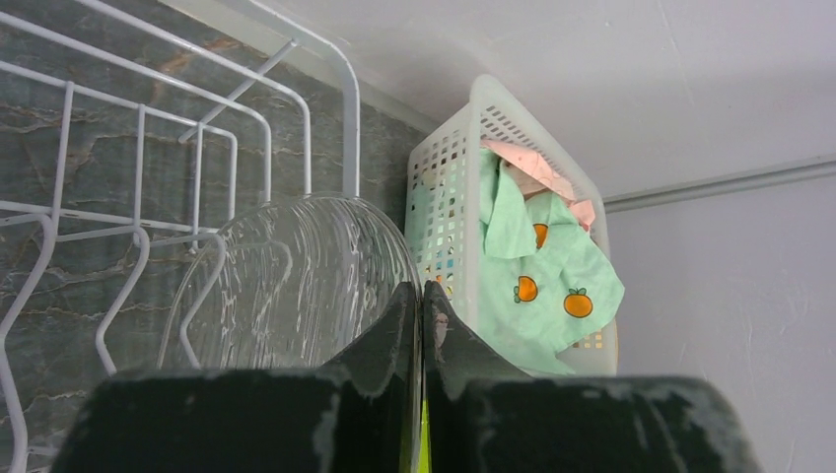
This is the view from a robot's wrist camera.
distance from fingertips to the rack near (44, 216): 19.0 centimetres
